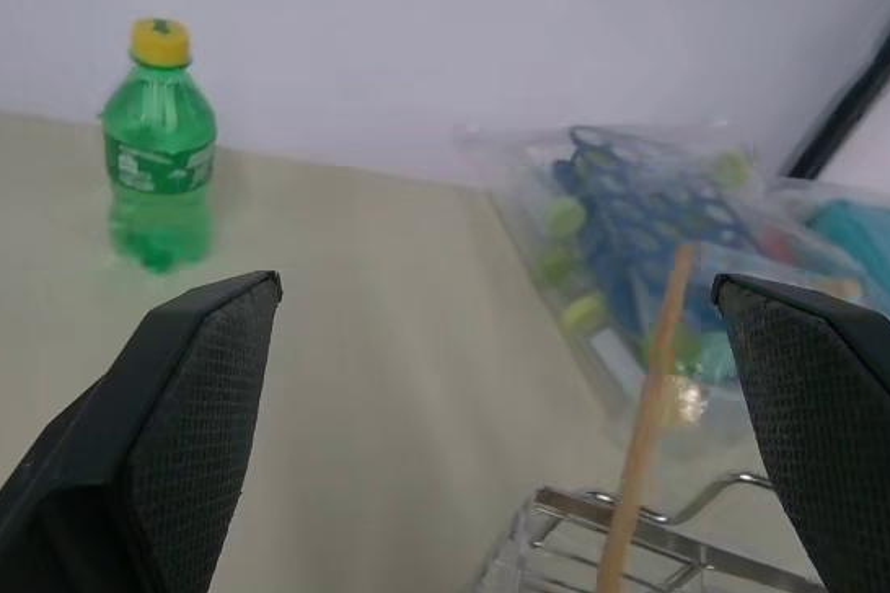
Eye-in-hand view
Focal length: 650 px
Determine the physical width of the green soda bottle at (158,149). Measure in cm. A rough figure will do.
6 cm
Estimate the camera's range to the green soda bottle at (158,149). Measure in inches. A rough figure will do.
14 in
